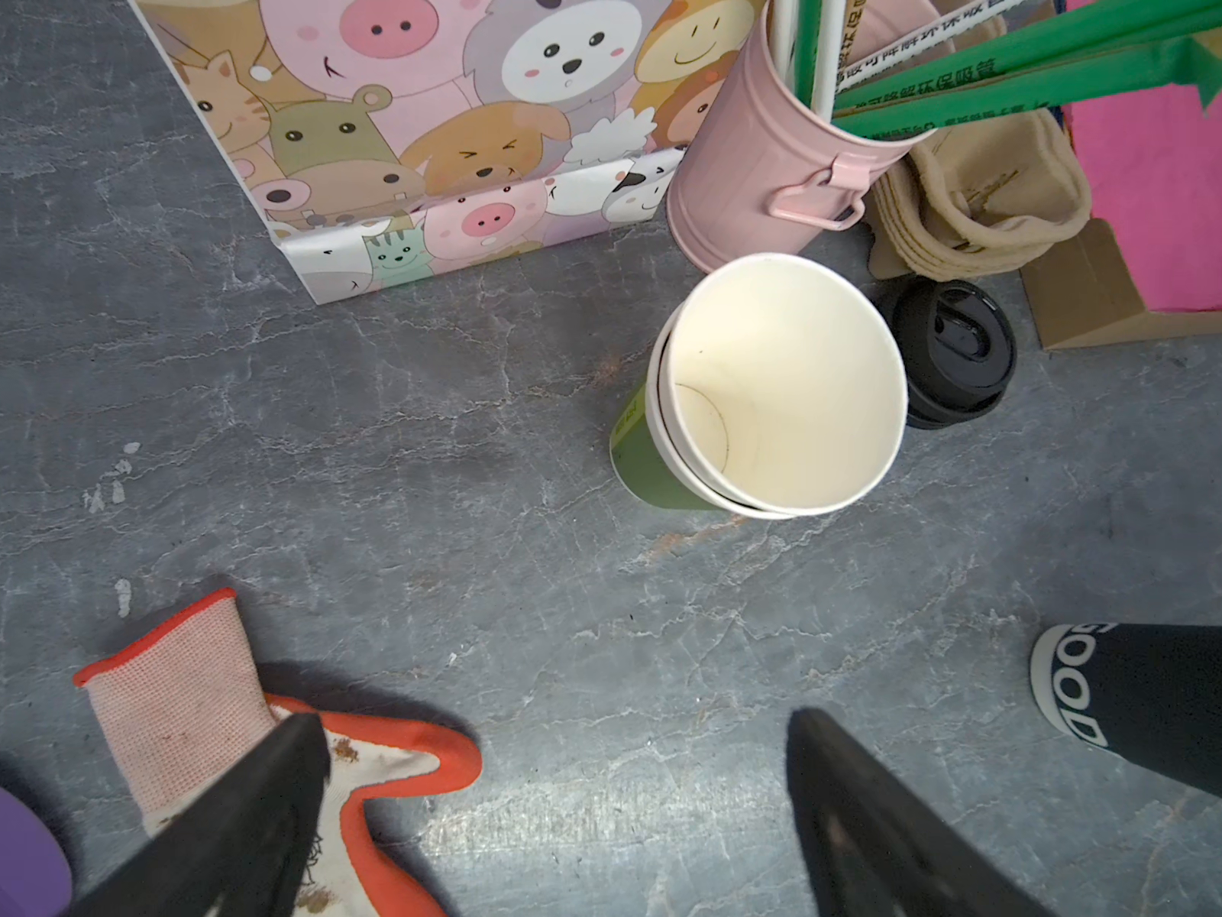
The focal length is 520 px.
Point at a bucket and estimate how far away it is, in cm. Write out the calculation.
Location: (774, 179)
Endpoints: (708, 115), (849, 227)
Span in the image = √((849 − 708)² + (227 − 115)²) = 180 px
Real span ≈ 9.0 cm
Depth = focal length × real span ÷ span in the image = 520 × 9.0 ÷ 180 = 26.0 cm
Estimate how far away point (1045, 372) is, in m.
0.350
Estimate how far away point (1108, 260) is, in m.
0.311
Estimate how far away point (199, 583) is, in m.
0.254
